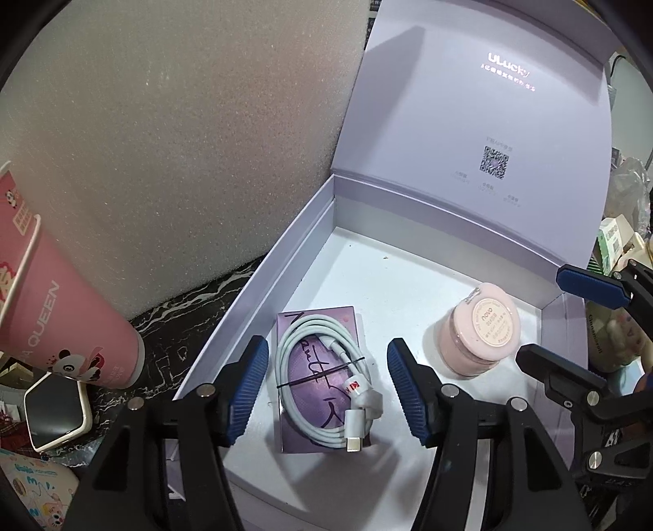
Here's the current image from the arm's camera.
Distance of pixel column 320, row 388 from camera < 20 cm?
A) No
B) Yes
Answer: B
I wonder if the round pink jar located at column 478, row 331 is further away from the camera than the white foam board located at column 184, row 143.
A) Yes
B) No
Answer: A
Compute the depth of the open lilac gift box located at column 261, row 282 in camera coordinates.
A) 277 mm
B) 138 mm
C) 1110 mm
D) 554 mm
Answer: B
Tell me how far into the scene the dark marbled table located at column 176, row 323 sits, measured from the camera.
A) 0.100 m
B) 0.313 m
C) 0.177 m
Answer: C
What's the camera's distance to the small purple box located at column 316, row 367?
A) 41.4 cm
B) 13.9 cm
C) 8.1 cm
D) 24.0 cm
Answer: B
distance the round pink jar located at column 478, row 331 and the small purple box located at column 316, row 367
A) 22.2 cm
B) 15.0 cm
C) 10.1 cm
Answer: C
